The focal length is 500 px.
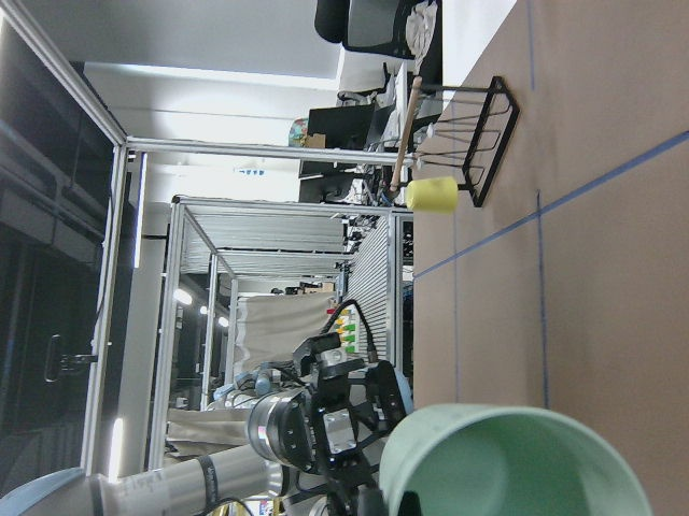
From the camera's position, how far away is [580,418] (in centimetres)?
65.1

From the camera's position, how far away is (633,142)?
1.850ft

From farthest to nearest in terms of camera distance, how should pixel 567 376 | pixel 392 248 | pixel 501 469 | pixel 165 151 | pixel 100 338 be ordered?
1. pixel 392 248
2. pixel 165 151
3. pixel 100 338
4. pixel 567 376
5. pixel 501 469

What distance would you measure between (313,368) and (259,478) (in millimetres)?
437

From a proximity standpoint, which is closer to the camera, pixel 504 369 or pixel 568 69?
pixel 568 69

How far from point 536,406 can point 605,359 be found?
0.20 metres

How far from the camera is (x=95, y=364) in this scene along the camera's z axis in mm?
1366

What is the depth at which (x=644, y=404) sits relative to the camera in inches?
21.11

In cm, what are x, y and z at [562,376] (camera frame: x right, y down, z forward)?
(30.4, 16.9, 69.8)

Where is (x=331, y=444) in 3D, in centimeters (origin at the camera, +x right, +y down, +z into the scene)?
(-1.2, 15.7, 41.4)

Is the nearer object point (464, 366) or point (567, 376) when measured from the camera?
point (567, 376)

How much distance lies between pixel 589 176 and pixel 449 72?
3.441 feet

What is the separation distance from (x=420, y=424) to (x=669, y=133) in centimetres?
47.9

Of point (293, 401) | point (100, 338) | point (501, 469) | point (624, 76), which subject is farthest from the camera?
point (100, 338)

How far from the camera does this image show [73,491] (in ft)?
2.27

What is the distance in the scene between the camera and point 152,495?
2.400ft

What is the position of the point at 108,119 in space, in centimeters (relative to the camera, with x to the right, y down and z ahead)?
(-64.7, -37.3, 135.4)

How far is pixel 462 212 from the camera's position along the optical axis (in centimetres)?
113.5

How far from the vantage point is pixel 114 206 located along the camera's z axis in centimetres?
148.6

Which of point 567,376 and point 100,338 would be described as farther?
point 100,338

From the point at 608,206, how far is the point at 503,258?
308 millimetres

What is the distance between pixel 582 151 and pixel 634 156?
10.7 cm

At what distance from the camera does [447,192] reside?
95.5 centimetres
